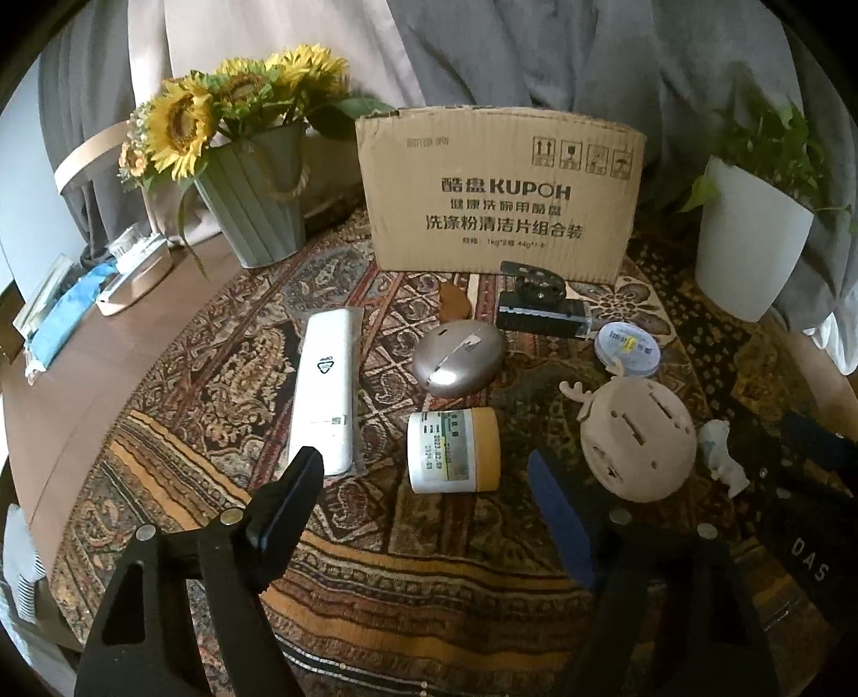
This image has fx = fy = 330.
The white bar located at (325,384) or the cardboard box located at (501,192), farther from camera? the cardboard box
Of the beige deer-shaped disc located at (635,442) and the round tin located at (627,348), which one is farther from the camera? the round tin
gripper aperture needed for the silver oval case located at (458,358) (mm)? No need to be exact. 55 mm
